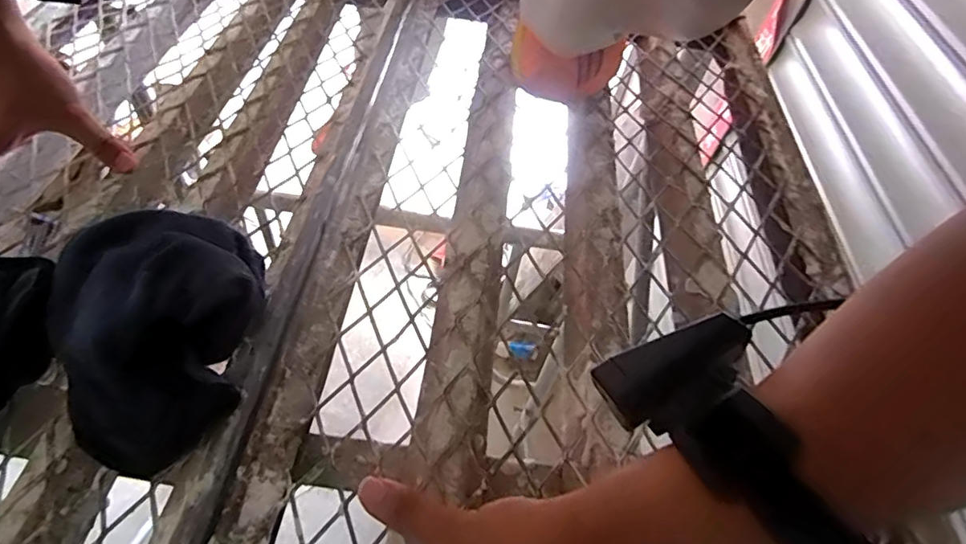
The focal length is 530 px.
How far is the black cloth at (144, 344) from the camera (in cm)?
32.2
